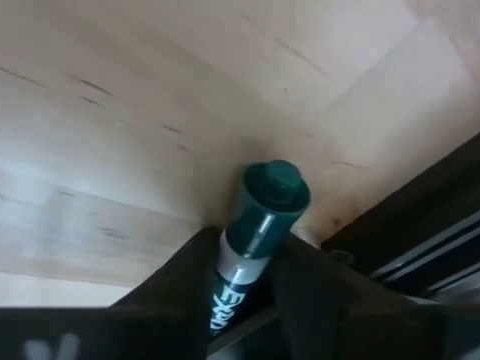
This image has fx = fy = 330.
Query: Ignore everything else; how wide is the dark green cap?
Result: Roughly 0.6 in.
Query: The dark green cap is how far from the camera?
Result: Roughly 3.0 in from the viewpoint.
